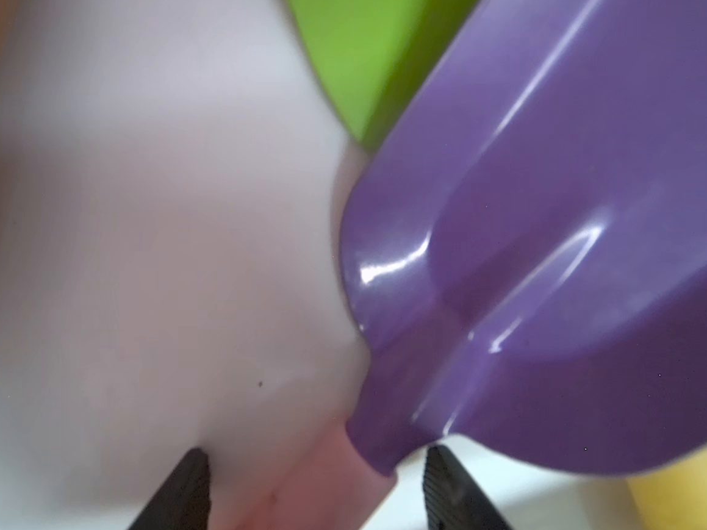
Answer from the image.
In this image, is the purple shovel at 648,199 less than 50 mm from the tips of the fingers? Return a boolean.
False
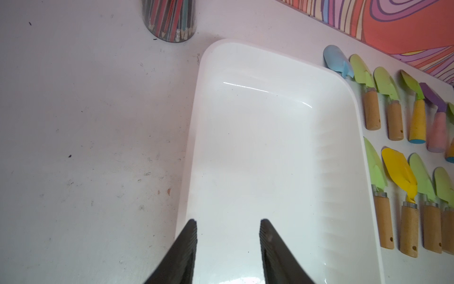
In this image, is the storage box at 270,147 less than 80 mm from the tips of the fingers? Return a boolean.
False
